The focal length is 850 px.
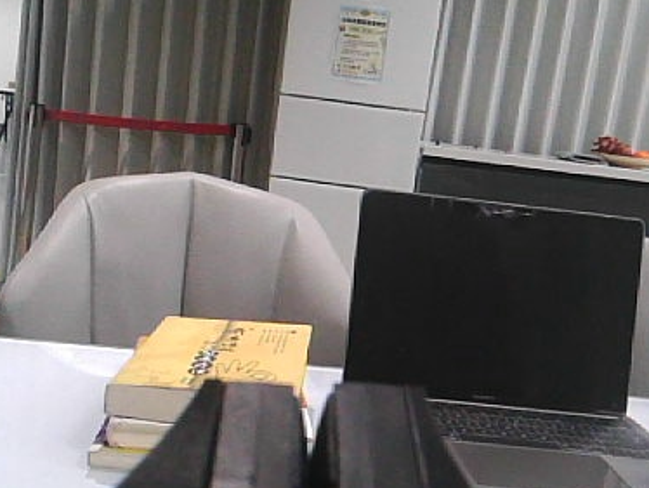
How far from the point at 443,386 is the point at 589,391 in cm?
15.4

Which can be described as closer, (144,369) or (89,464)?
(89,464)

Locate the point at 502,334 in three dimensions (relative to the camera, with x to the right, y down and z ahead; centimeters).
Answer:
(18.2, 9.2, 87.3)

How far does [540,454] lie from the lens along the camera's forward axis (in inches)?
29.44

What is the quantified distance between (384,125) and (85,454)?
2810 millimetres

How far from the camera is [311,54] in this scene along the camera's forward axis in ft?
10.90

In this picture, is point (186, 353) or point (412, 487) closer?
point (412, 487)

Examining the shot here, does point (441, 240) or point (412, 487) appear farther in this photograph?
point (441, 240)

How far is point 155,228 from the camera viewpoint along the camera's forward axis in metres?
1.20

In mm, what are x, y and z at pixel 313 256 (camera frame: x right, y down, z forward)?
(-16, 17, 1199)

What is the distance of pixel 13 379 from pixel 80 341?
335mm

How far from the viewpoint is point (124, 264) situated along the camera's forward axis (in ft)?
3.84

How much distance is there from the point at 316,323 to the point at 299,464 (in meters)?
1.06

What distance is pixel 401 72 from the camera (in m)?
3.32

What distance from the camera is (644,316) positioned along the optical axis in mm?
1203

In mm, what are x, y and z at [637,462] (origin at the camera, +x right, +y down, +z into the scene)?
(277, 194, 760)

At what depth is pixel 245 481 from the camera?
0.09 meters

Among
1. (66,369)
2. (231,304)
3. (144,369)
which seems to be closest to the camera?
(144,369)

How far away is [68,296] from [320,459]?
3.480 ft

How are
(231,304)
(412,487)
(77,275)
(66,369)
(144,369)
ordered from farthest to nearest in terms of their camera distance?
(231,304)
(77,275)
(66,369)
(144,369)
(412,487)

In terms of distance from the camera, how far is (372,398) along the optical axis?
0.350ft

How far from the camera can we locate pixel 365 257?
0.85m

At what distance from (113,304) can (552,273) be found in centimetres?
59.4
